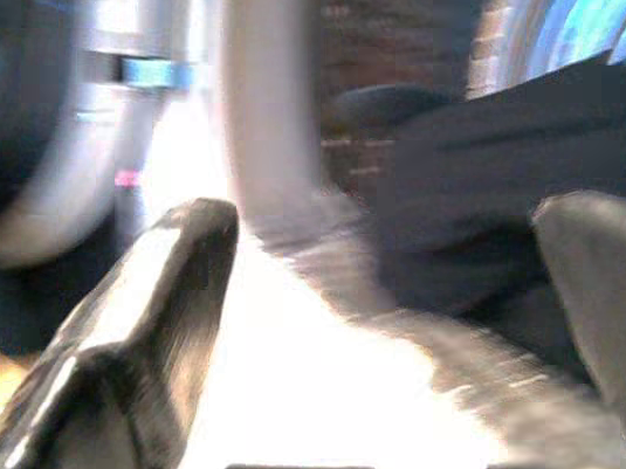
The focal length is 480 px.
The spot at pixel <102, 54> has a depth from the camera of 10.9 inches.
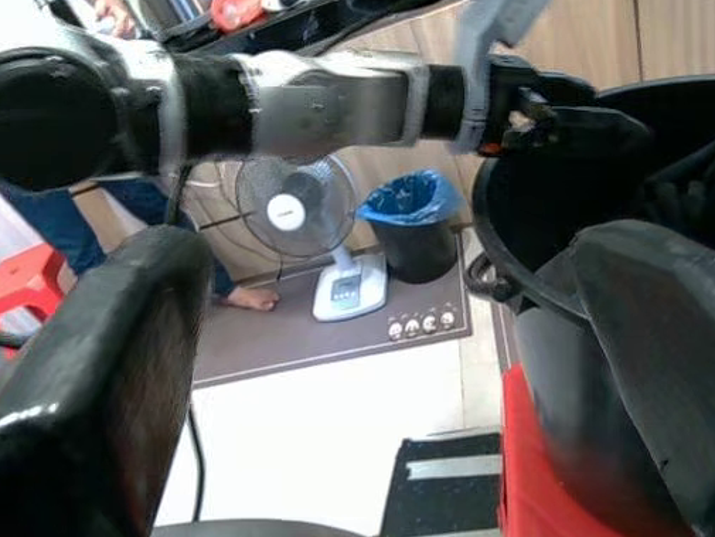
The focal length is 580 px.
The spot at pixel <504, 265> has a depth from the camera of 11.8 inches.
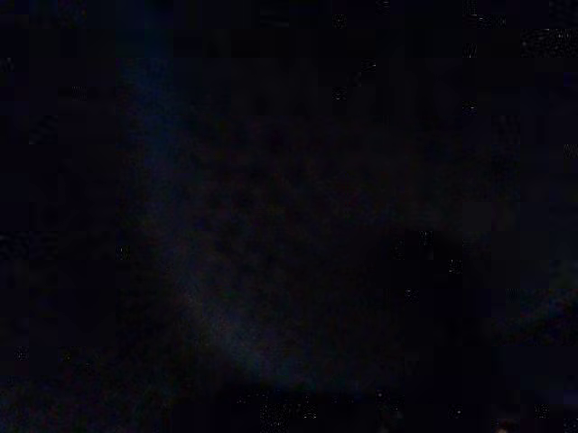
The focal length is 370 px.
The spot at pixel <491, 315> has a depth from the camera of 2.9 inches.
